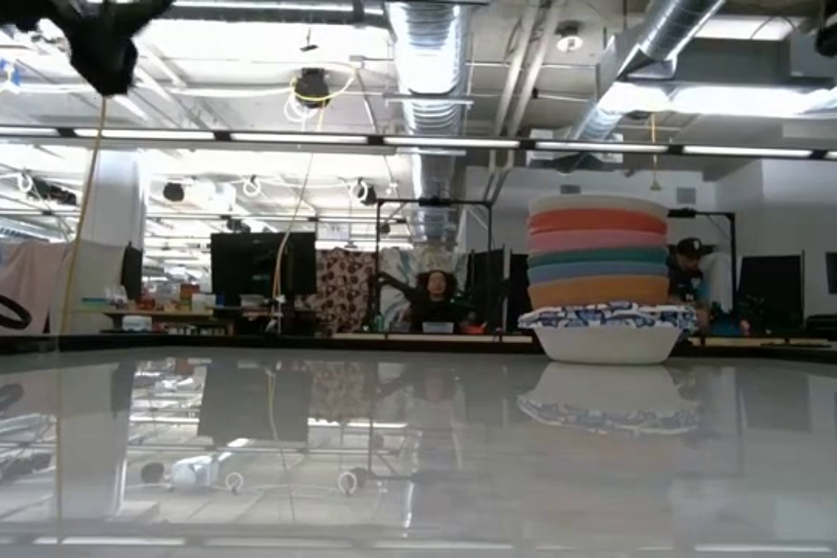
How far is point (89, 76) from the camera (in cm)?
42.4
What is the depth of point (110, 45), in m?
0.406
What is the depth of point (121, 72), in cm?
44.9
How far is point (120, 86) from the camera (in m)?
0.437
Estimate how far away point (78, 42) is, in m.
0.407
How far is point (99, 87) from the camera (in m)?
0.434
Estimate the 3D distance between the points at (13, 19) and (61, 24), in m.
0.029
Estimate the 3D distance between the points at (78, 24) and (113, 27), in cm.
3.9
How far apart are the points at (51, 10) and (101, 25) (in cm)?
3.2
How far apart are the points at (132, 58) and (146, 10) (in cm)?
8.1
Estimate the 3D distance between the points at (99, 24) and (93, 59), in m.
0.031
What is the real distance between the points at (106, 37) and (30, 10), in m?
0.049
